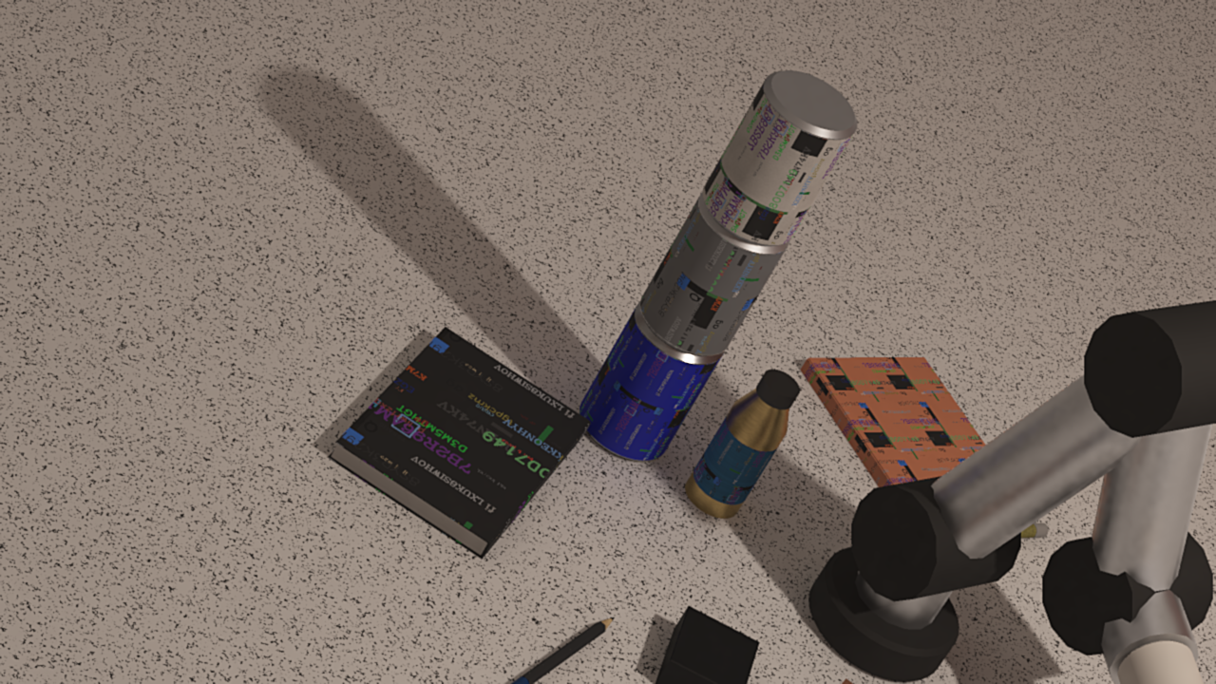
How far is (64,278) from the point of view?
2.513 meters

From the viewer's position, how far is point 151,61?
2.765 meters

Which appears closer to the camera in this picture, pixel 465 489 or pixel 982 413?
pixel 465 489

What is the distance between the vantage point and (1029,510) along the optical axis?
2468 mm

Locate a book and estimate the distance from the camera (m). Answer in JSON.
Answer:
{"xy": [894, 415], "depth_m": 2.813}

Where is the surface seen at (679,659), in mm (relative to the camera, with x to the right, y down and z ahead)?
(50, 222, 2445)

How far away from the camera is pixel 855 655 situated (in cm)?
256.0

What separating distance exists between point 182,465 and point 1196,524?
36.51 inches

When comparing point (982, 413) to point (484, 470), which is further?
point (982, 413)

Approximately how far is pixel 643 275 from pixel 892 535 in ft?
1.335

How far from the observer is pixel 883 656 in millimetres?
2554

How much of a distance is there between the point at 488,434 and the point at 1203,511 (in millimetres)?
695

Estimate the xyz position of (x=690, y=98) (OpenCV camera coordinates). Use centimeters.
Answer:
(7.2, -21.4, 307.7)

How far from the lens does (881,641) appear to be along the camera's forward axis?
2.549 m

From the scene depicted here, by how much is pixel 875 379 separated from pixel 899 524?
33.7 centimetres

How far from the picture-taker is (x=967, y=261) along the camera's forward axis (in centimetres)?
307.0

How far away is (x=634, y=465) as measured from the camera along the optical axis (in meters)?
2.638

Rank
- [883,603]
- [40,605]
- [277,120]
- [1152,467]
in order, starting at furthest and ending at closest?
[277,120]
[883,603]
[1152,467]
[40,605]
